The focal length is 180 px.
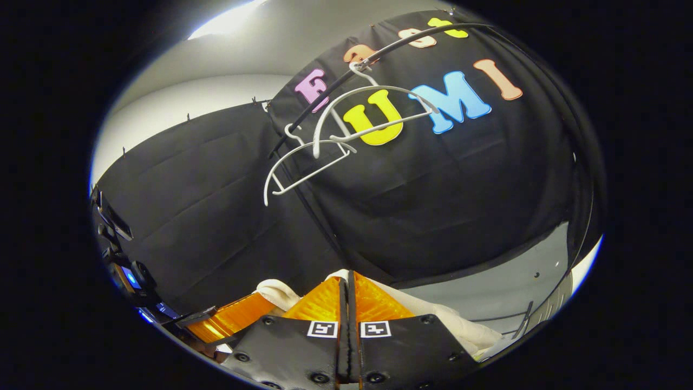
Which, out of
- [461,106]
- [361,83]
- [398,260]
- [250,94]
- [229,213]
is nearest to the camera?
[461,106]

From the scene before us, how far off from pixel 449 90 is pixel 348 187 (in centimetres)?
89.4

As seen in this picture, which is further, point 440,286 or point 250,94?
point 250,94

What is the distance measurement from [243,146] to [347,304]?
4.439ft

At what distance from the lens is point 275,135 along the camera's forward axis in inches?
44.53

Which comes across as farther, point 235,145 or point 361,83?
point 235,145

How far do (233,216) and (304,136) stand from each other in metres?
0.782

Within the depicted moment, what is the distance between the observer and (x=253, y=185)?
1081mm

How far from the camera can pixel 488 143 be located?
0.591 m

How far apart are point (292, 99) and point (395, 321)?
1371mm

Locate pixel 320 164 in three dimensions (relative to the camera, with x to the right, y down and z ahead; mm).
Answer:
(-186, -266, 1140)

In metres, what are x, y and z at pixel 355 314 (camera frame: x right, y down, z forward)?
(0.004, 0.075, 0.079)

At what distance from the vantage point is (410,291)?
3.468 ft

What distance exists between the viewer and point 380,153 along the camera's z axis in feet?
3.034

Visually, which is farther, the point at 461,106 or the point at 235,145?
the point at 235,145

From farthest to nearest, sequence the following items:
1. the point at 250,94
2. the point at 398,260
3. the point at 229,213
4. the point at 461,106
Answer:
the point at 250,94 > the point at 398,260 > the point at 229,213 > the point at 461,106

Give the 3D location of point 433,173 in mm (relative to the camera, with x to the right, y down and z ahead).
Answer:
(444, -156, 816)

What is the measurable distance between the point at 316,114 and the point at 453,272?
5.235 ft

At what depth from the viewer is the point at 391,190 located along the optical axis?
0.978m

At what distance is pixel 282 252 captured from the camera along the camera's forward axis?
3.667ft

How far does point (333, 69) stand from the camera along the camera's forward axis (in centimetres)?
79.3

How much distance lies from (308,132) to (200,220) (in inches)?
39.27

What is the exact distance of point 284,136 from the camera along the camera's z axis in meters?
0.487
